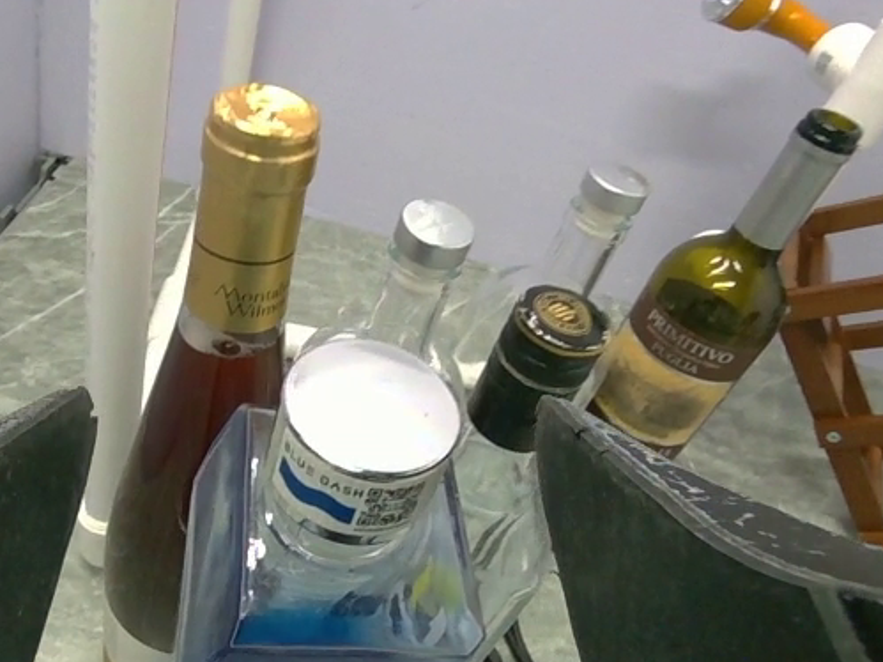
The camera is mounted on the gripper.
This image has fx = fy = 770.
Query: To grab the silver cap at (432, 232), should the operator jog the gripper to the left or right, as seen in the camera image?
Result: right
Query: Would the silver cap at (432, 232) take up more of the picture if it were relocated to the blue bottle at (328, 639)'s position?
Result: yes
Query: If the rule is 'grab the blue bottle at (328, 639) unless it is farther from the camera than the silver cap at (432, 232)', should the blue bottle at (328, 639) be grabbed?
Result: yes
